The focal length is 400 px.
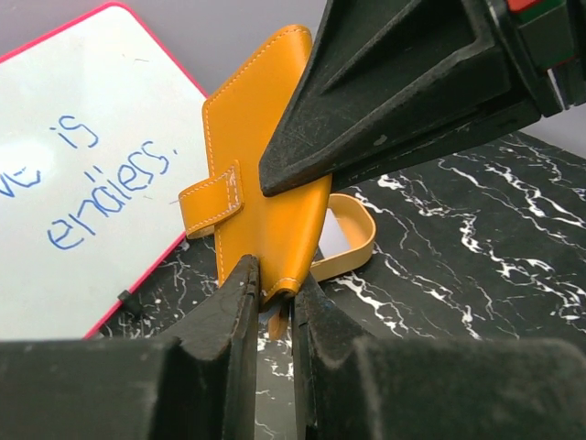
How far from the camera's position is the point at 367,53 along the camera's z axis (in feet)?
0.363

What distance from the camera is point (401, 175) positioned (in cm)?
59.7

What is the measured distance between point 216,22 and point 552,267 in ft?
1.942

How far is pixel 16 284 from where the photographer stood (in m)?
0.408

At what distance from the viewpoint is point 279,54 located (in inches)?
5.96

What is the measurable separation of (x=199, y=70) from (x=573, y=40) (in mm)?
657

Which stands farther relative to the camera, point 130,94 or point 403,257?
point 130,94

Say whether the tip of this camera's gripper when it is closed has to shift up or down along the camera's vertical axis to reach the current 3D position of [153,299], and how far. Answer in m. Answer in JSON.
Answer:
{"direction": "down", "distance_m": 0.081}

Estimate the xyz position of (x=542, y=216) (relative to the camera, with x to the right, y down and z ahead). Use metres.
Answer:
(0.319, -0.004, 0.511)

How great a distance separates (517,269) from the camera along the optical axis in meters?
0.463

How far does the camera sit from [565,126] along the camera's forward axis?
60.9 cm

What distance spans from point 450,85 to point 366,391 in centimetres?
7.9

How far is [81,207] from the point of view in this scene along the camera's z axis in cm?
46.2

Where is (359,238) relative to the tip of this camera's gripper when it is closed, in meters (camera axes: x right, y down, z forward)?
(0.091, 0.005, 0.356)

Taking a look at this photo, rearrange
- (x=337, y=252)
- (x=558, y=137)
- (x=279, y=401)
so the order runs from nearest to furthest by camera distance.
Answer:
1. (x=279, y=401)
2. (x=337, y=252)
3. (x=558, y=137)

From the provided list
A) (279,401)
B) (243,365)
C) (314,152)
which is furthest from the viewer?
(279,401)

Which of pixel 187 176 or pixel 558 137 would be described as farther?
pixel 558 137

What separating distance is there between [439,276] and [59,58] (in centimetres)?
53.4

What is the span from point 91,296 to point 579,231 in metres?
0.589

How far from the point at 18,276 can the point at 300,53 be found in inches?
16.34

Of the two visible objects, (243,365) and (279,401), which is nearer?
(243,365)

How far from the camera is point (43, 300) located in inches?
16.49

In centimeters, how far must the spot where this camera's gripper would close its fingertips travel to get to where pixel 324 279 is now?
33.0

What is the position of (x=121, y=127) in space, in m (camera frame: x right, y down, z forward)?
(-0.224, -0.120, 0.509)

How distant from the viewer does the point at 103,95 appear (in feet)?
1.657

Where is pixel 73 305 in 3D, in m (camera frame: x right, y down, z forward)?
(-0.246, 0.096, 0.433)

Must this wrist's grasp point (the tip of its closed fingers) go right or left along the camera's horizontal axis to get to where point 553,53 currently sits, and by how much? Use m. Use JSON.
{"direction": "right", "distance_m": 0.062}
